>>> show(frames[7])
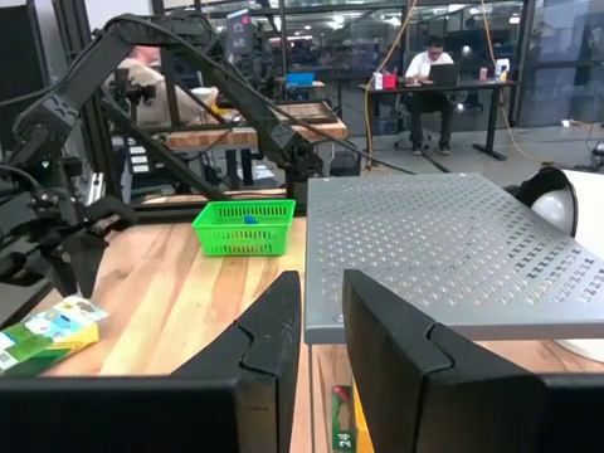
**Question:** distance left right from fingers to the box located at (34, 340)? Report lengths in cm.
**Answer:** 27.4 cm to the left

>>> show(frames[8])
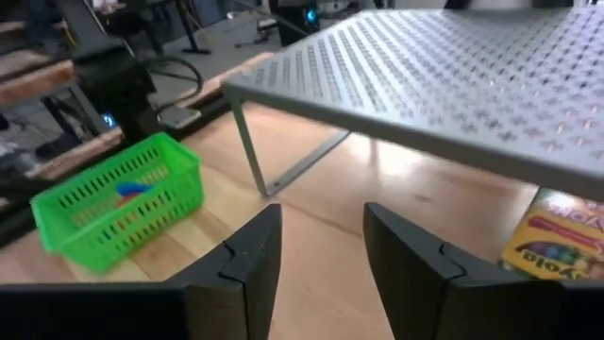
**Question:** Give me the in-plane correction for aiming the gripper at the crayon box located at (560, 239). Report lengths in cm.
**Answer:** 16.6 cm to the right, 6.1 cm down

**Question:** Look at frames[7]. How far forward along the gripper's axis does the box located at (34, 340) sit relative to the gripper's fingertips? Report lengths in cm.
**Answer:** roughly 25.5 cm

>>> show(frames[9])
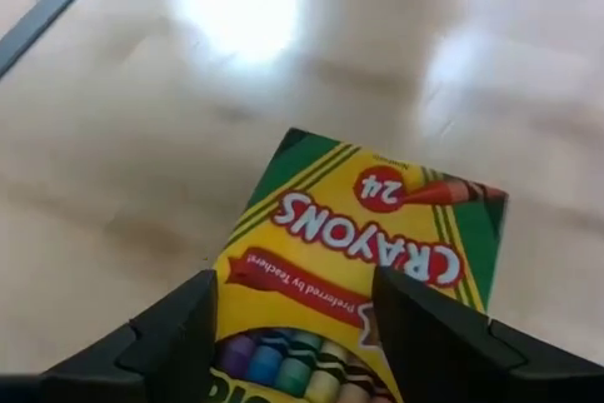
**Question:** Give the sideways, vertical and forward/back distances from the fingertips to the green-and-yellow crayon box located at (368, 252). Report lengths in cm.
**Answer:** 1.9 cm to the right, 0.7 cm up, 1.2 cm forward

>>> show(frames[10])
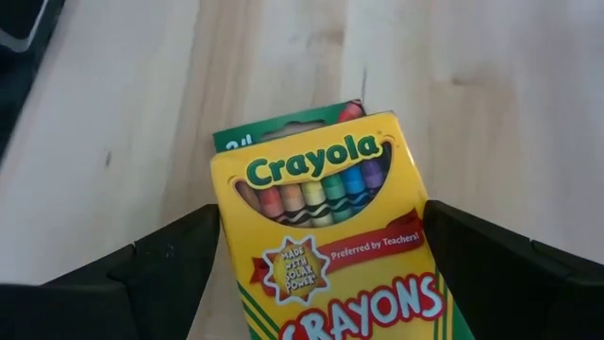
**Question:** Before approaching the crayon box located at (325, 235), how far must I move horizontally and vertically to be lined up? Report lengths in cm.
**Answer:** 0.2 cm to the left, 0.2 cm down

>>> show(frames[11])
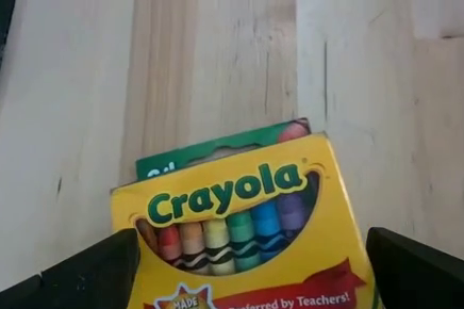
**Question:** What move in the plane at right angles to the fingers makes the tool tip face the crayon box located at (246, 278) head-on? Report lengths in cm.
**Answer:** 0.5 cm to the left, 0.2 cm down

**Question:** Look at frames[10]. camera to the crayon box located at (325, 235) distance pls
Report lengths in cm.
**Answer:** roughly 10.4 cm

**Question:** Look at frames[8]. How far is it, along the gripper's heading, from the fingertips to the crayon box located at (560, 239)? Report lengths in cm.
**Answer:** roughly 8.1 cm

